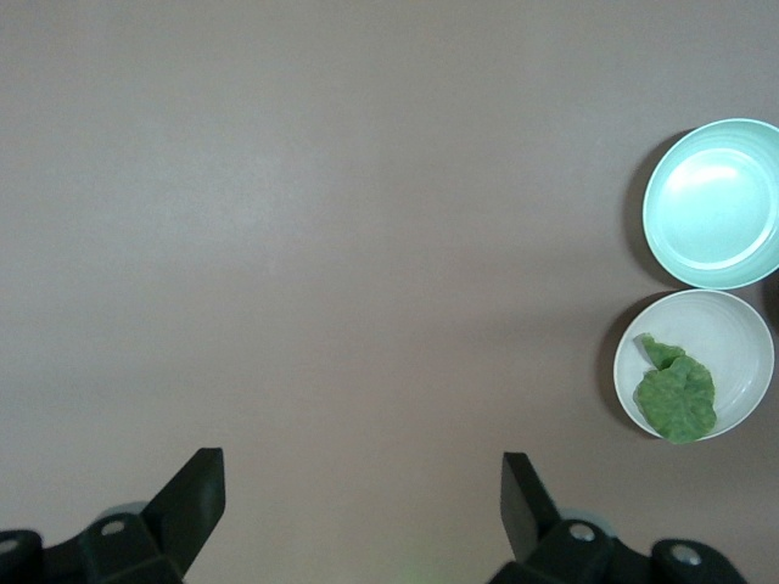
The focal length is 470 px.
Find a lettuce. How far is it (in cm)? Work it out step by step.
Pixel: (674, 392)
Endpoints: (671, 442), (680, 348)
Size in pixels = sqrt((680 - 671)^2 + (442 - 348)^2) = 94 px
Actual size: about 11.8 cm
Depth = focal length * actual size / size in pixels = 470 * 11.8 / 94 = 59.0 cm
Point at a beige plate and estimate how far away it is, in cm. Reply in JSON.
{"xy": [729, 335], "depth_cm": 59.5}
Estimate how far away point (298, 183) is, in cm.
57.5
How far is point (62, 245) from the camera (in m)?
0.590
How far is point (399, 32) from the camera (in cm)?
54.5
